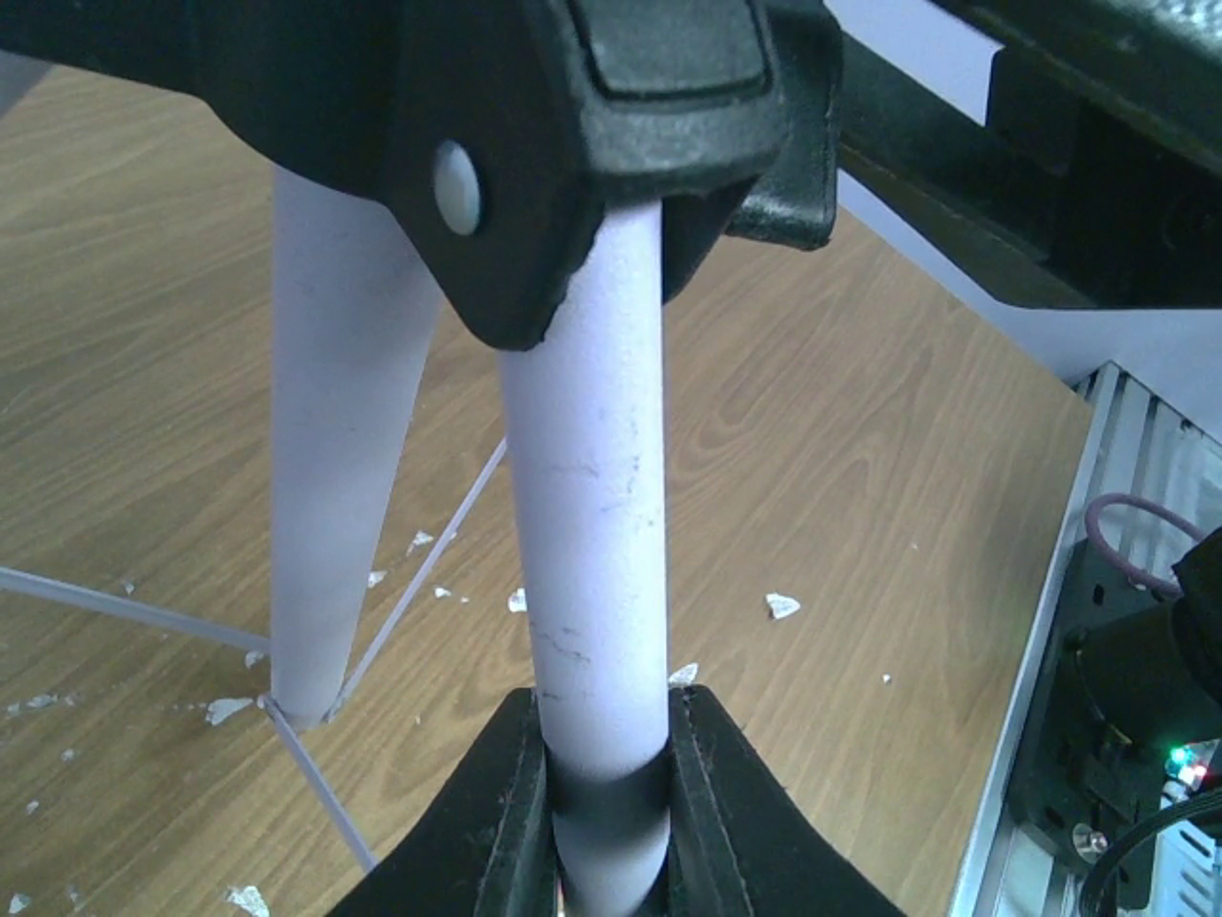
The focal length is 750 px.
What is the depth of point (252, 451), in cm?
29.5
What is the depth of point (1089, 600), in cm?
41.6
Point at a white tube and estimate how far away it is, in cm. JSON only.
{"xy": [583, 392], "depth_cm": 6.1}
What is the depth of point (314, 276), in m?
0.097
